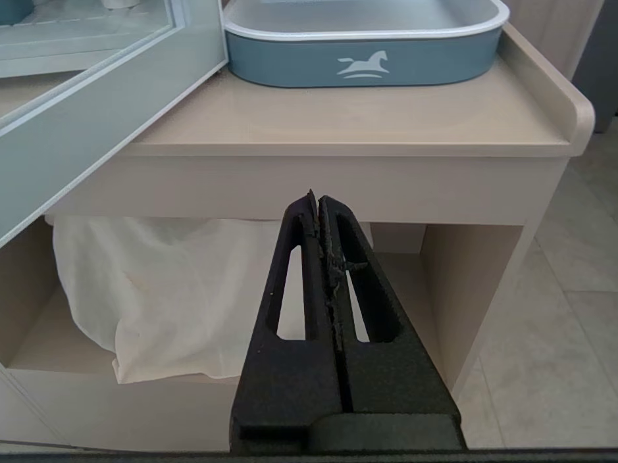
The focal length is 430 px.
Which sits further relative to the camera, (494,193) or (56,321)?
(56,321)

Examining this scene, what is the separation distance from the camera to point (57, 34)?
0.50m

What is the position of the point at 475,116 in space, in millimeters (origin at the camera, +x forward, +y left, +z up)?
(437, -165, 115)

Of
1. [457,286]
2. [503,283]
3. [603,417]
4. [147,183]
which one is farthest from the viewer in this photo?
[603,417]

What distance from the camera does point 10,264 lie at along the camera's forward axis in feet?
2.52

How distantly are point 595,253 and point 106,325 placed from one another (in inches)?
59.00

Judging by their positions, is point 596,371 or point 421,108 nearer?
point 421,108

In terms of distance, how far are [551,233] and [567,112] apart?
1278mm

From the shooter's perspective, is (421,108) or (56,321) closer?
(421,108)

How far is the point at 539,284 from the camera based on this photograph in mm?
1384

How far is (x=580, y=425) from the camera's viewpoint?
1102mm

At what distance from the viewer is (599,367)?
1.21 meters

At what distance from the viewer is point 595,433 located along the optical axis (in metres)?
1.09

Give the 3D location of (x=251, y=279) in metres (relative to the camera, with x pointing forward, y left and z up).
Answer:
(0.668, 0.092, -0.074)

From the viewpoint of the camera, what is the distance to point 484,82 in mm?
493

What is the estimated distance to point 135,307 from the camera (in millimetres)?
720

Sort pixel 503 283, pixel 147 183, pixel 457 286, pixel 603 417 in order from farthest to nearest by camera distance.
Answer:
1. pixel 603 417
2. pixel 457 286
3. pixel 503 283
4. pixel 147 183

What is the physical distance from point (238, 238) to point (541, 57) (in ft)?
1.41

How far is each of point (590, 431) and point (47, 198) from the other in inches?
50.93

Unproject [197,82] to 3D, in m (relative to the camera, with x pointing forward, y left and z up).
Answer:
(0.468, 0.125, 0.166)

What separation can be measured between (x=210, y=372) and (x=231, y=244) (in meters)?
0.27

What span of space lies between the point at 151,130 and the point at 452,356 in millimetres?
586

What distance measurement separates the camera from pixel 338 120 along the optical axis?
436 mm
